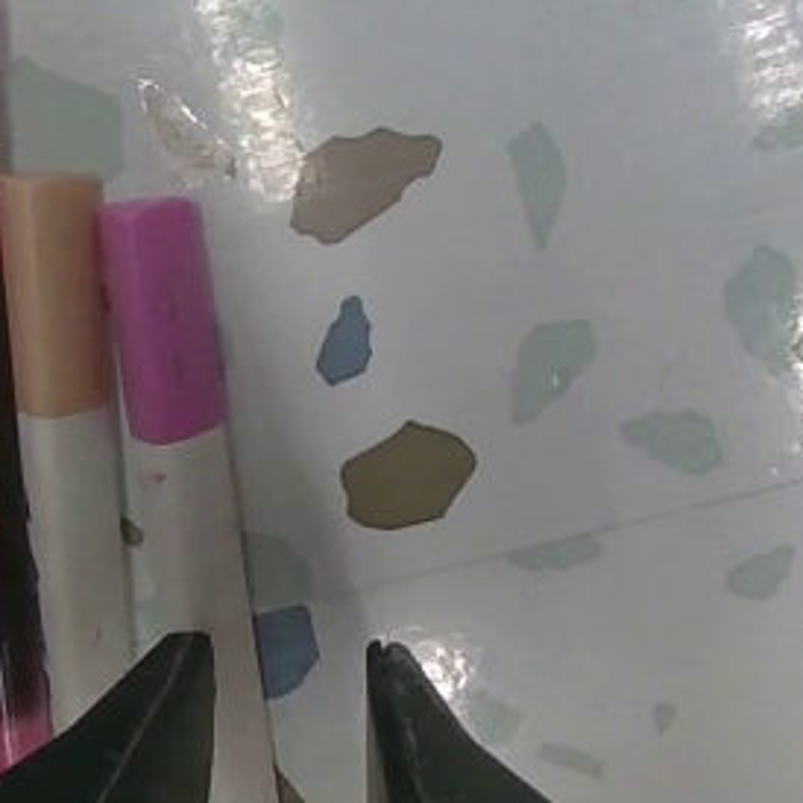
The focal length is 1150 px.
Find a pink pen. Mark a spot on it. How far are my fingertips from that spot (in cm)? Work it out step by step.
Where the fingertips would meet: pixel (286, 658), depth: about 14.8 cm
Pink pen: pixel (159, 291), depth: about 14.5 cm
Ahead = object depth - fingertip depth = 14.5 - 14.8 = -0.3 cm
Right of the fingertips: about -1.6 cm
Down from the fingertips: about -4.7 cm
Straight-line distance = sqrt(ahead^2 + right^2 + down^2) = sqrt((-0.3)^2 + (-1.6)^2 + (-4.7)^2) = 5.0 cm
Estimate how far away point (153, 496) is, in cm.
15.4
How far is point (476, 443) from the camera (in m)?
0.157
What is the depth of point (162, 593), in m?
0.161
